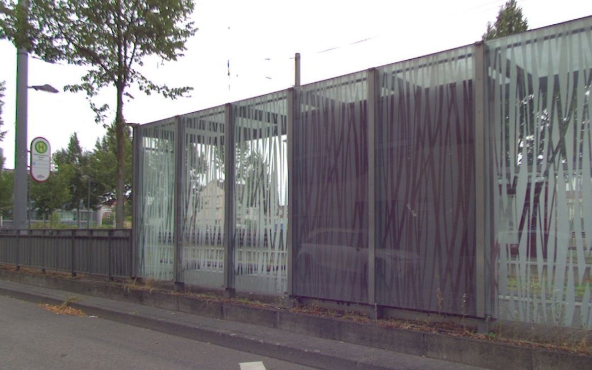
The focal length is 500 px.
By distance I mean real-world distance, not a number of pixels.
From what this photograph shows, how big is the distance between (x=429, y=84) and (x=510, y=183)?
4.30 feet

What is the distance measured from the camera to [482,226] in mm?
4681

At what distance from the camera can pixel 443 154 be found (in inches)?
203

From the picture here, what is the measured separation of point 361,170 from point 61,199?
3691 cm

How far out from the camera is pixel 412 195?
5.31 m

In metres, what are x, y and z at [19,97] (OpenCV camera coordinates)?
(-7.23, -2.23, 13.28)

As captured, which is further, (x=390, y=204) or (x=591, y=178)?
(x=390, y=204)

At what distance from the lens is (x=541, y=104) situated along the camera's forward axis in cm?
437

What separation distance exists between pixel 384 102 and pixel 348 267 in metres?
1.87

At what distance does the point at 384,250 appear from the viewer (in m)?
5.49

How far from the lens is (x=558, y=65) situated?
14.4 feet

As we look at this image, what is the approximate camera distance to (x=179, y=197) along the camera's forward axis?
7833 millimetres

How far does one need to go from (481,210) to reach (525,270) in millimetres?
681

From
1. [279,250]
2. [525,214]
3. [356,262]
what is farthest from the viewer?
[279,250]

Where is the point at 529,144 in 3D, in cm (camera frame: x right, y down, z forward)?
(206, -34, 449)

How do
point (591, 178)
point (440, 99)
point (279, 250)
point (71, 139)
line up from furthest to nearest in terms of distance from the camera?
point (71, 139) → point (279, 250) → point (440, 99) → point (591, 178)

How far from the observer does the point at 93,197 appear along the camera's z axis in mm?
58222

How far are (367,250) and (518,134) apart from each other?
203 cm

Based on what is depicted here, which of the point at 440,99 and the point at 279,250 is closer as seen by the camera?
the point at 440,99

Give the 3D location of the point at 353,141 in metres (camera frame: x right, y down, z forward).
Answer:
(0.67, -0.49, 5.87)

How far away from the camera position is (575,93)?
429 centimetres

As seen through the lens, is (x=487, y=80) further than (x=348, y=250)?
No

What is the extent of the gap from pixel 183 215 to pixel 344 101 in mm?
3258
